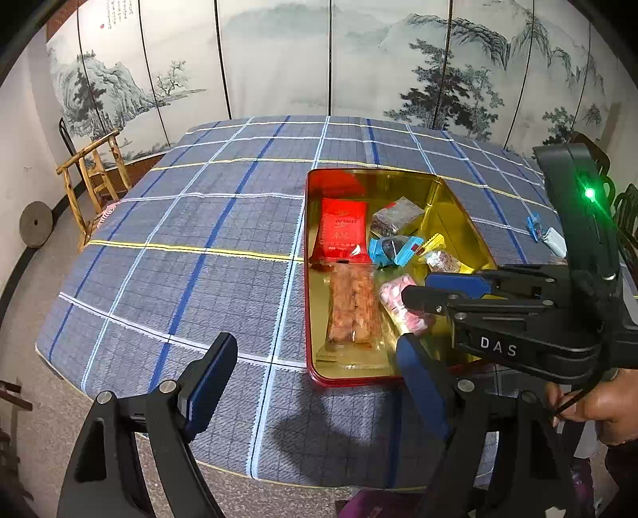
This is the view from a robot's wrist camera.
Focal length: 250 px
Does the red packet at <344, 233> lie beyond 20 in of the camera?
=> No
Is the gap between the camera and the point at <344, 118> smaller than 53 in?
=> Yes
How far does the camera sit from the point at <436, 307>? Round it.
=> About 6 in.
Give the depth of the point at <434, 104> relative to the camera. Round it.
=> Roughly 33 in from the viewpoint.
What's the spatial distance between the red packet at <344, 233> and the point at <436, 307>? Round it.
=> Looks like 5 in.
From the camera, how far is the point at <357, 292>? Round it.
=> Approximately 8 in.
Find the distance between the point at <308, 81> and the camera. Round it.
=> 33 in or so.
